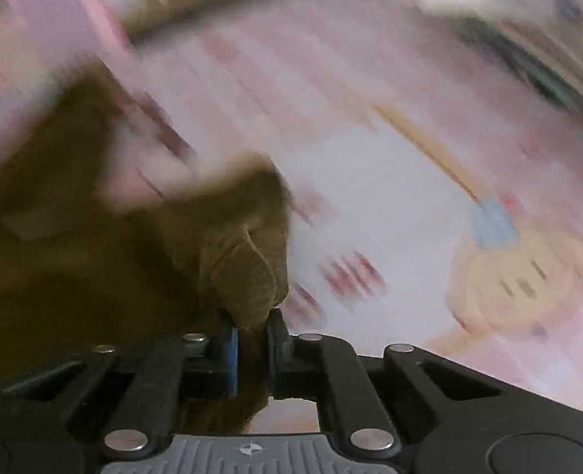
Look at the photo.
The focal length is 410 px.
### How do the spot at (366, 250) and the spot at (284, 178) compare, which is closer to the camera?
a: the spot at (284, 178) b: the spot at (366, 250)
b

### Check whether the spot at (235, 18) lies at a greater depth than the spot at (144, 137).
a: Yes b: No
a

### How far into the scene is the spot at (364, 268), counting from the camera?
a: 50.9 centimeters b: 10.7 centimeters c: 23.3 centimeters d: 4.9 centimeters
c

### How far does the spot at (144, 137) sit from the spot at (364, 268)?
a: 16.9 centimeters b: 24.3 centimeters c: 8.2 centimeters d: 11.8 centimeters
b

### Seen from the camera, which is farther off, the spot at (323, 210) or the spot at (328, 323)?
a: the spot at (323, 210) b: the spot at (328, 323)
a

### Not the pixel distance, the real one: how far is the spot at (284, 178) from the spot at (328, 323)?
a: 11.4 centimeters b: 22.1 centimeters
a

